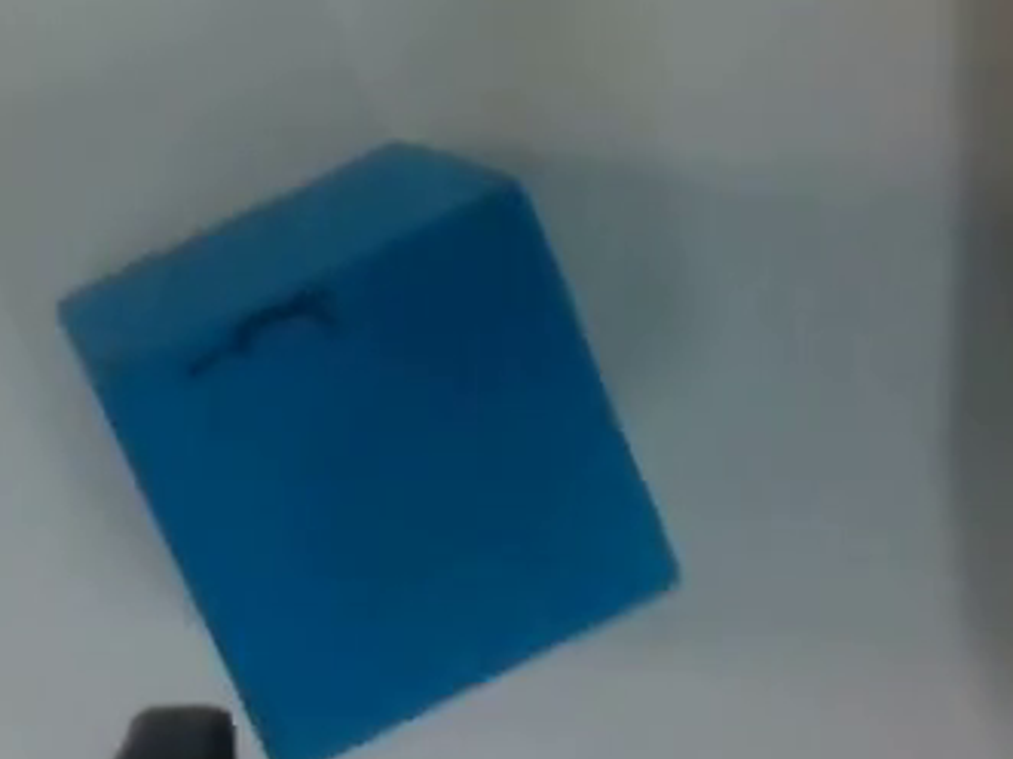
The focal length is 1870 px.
required jaw opening for the blue cube located at 353,393 - 5.0 cm
camera-to-blue cube located at 353,393 distance - 19.8 cm
